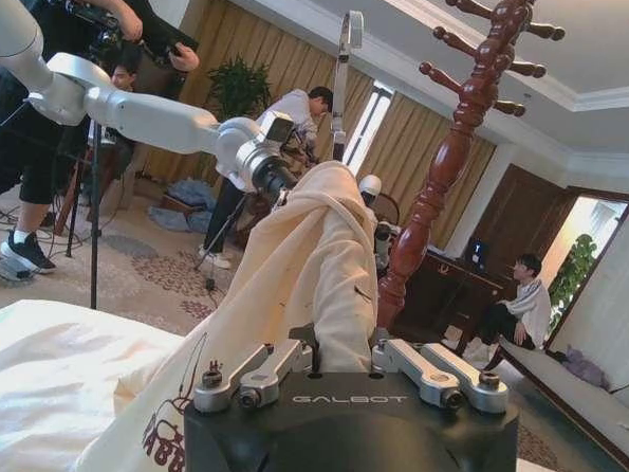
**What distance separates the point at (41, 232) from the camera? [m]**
2.442 m

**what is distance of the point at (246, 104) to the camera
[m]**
4.347 m

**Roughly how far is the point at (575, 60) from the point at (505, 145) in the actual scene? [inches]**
64.8 in

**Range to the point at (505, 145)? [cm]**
487.2 cm

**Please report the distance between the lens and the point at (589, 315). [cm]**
397.6 cm

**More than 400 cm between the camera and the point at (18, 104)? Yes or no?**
no

